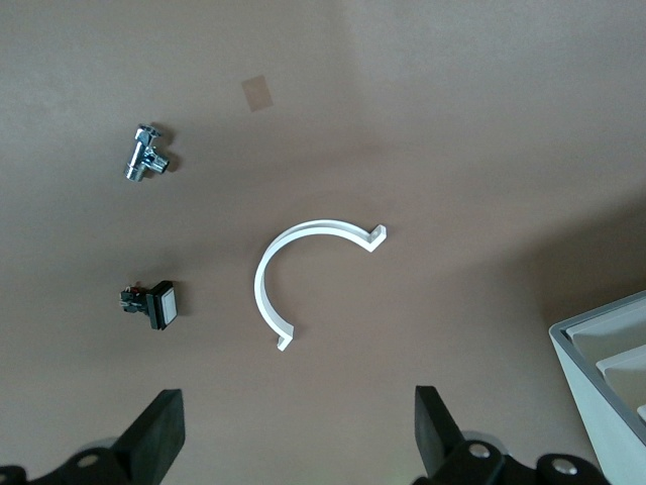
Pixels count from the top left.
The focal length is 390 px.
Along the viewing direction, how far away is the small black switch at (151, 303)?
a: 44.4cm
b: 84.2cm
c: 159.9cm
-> a
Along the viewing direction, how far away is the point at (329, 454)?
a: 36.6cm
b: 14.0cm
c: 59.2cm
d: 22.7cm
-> c
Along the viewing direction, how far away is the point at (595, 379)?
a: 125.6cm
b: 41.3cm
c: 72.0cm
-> b
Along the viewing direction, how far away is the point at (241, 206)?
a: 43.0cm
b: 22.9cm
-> a
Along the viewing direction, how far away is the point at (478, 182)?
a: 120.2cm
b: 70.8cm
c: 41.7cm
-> c
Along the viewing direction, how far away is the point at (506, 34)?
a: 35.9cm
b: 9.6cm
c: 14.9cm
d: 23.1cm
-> a
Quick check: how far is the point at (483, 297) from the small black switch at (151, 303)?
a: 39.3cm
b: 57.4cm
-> a
